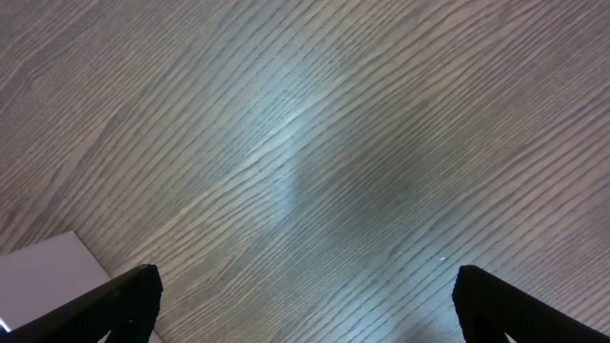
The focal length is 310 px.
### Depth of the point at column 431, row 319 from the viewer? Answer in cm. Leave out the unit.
31.6

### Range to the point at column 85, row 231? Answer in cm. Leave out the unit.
33.5

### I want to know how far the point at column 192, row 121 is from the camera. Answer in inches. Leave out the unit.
12.4

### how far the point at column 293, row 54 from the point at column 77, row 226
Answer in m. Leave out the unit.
0.295

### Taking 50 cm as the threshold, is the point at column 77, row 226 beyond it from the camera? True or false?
False.

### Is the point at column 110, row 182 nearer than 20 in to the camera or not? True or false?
True.

